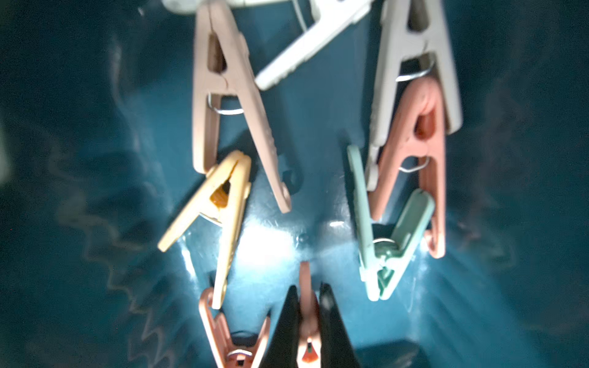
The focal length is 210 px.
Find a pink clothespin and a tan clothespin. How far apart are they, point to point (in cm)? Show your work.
Pink clothespin: pixel (416, 137), depth ≈ 8.7 cm
Tan clothespin: pixel (219, 42), depth ≈ 7.7 cm
Difference across the image ≈ 8.4 cm
Depth difference = 8.7 − 7.7 = 1.0 cm
Total distance = √(difference across the image² + depth difference²) = √(8.4² + 1.0²) = 8.5 cm
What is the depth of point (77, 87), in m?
0.067
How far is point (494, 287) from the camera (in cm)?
8.5
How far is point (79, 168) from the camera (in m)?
0.068
